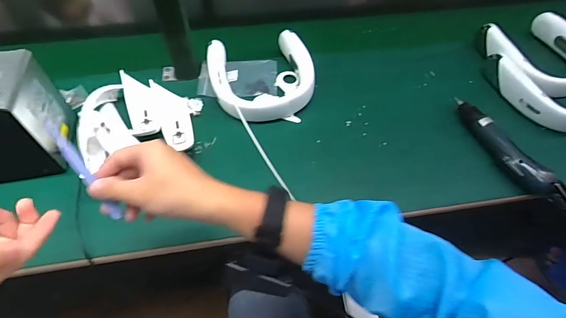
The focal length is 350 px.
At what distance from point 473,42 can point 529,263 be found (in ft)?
2.292

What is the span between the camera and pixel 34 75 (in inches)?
20.59

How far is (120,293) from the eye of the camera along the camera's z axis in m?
0.829

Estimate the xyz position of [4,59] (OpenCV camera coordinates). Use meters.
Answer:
(-0.398, -0.142, 0.509)

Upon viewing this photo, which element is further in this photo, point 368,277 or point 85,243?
point 85,243

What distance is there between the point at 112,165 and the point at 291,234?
20.0cm

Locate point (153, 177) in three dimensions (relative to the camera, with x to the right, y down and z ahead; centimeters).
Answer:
(-12.5, 1.8, 34.1)

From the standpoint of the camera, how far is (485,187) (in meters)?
0.651

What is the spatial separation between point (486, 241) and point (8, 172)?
124.8 centimetres

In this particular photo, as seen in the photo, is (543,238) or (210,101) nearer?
(210,101)

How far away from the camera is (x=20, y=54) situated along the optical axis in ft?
1.709

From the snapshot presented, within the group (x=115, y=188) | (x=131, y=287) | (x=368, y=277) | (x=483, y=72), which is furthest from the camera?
(x=131, y=287)

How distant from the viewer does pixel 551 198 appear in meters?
0.534

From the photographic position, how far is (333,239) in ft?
1.054

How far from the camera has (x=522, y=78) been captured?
0.611m

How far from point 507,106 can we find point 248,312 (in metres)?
0.617

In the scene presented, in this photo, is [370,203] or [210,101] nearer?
[370,203]

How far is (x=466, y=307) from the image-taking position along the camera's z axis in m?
0.278

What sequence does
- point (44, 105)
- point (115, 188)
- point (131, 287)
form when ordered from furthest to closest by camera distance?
1. point (131, 287)
2. point (44, 105)
3. point (115, 188)

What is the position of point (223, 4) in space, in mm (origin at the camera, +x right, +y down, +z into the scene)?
(-395, -1031, 2346)

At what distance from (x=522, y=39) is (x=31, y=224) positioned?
0.943 m

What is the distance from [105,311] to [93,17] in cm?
176.9

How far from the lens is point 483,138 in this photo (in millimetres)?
591
